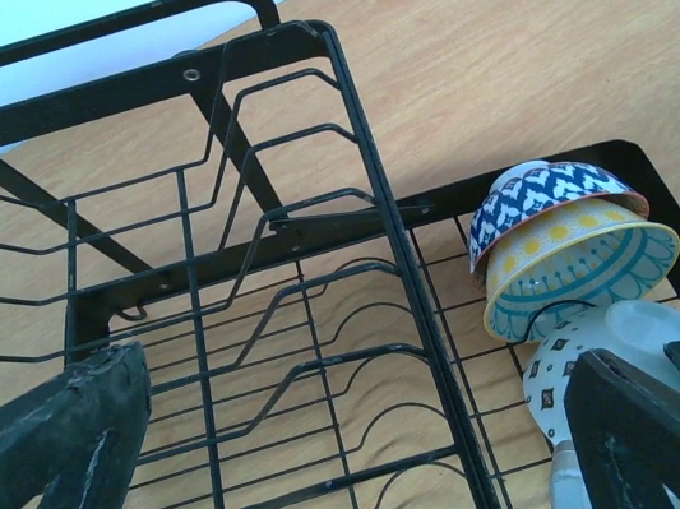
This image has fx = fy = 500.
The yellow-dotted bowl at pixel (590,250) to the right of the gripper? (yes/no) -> yes
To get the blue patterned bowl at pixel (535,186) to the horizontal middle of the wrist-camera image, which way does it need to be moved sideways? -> left
